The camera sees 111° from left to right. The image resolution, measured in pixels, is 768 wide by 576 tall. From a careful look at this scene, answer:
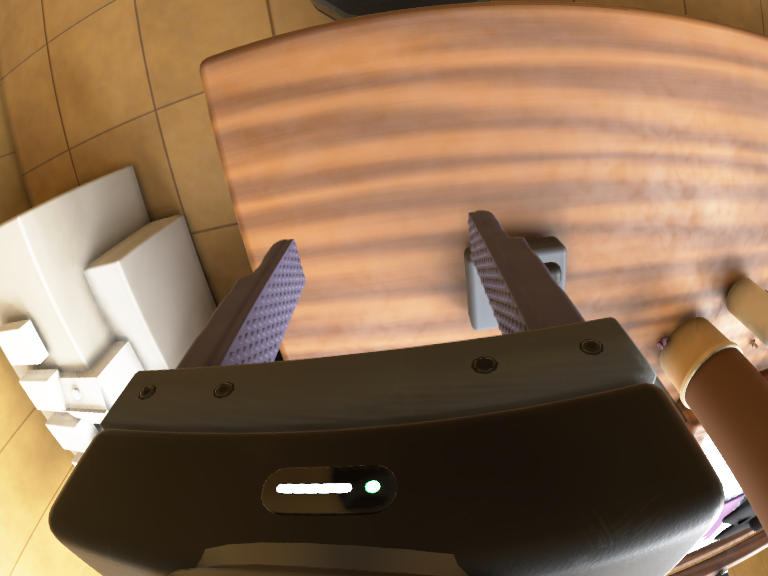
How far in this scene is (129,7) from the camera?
2.912 ft

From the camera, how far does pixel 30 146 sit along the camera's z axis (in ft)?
3.579

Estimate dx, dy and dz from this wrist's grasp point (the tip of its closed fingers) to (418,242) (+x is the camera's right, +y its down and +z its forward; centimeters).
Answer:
(4.1, -3.5, 28.3)

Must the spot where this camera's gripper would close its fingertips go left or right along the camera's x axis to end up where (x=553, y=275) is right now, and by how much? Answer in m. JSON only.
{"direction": "right", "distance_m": 0.148}

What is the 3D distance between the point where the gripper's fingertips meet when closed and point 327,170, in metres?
0.278

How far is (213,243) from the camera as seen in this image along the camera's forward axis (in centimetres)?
128.5

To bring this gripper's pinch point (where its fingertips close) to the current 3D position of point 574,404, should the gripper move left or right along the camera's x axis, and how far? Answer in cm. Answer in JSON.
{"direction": "right", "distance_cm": 3.0}

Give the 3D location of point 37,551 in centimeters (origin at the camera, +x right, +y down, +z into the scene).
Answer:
(-136.2, 103.5, 88.4)

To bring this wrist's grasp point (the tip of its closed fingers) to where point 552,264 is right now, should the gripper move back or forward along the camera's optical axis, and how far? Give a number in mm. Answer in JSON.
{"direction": "forward", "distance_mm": 144}

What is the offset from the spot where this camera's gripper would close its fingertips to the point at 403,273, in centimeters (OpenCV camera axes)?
(2.4, 0.1, 30.3)

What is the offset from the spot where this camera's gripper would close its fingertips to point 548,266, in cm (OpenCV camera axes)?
(14.4, 0.0, 14.3)

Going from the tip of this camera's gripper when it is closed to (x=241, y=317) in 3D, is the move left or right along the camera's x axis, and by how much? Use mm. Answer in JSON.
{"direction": "left", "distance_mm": 46}

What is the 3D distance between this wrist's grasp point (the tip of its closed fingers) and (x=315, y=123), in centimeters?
28.3

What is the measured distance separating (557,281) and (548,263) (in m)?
0.018

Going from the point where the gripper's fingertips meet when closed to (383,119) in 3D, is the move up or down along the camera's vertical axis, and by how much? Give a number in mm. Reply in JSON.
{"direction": "up", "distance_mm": 163}

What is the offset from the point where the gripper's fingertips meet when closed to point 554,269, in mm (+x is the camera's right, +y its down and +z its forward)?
(149, 2, 141)

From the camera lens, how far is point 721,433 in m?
0.367

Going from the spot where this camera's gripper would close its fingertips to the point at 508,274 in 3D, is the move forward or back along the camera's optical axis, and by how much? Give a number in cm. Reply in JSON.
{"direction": "back", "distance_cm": 6.6}
